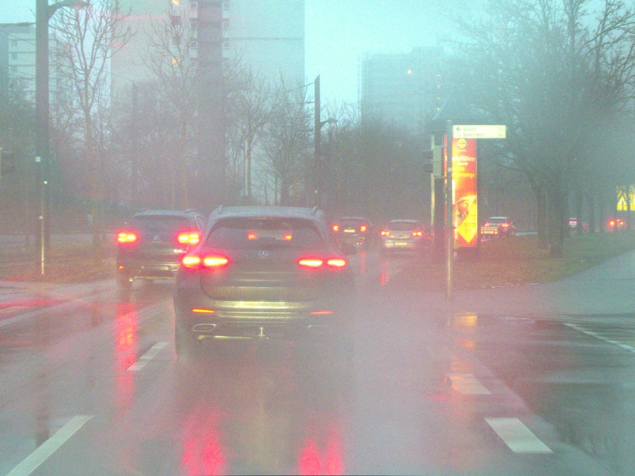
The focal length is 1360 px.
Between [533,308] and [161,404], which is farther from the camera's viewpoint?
[533,308]

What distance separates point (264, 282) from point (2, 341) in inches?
621

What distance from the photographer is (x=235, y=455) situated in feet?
42.4

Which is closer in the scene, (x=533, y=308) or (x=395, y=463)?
(x=395, y=463)

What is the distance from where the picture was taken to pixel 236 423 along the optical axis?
1296 centimetres

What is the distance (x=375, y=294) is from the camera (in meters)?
13.1

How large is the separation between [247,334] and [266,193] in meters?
1.35

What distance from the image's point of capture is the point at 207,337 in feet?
42.8

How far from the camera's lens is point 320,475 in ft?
42.4

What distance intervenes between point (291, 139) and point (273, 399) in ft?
8.15

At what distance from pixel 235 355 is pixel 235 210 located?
4.54 ft

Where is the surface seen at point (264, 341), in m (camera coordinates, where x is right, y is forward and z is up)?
(-0.51, 12.98, -0.98)

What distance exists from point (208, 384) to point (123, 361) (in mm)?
855

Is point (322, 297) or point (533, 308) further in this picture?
point (533, 308)

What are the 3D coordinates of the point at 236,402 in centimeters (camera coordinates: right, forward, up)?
(-77, 1292, -156)

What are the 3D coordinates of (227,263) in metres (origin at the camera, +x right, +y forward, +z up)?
(-0.87, 13.05, -0.24)

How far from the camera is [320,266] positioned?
1307 cm

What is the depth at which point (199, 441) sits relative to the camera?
1299 cm

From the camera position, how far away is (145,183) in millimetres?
12957

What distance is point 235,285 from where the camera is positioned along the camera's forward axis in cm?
1306

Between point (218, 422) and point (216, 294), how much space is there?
1.21m
